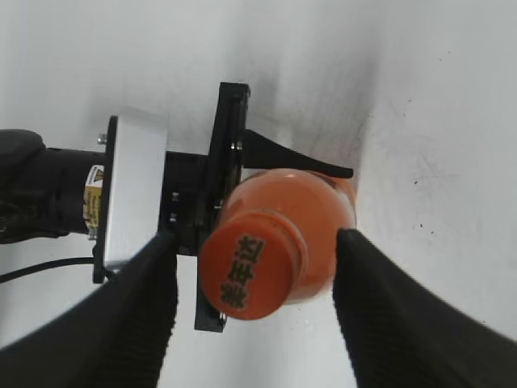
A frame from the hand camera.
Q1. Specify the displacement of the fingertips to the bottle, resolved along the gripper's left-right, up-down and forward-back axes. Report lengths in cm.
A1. 0.3cm right, 0.6cm up, 0.5cm back

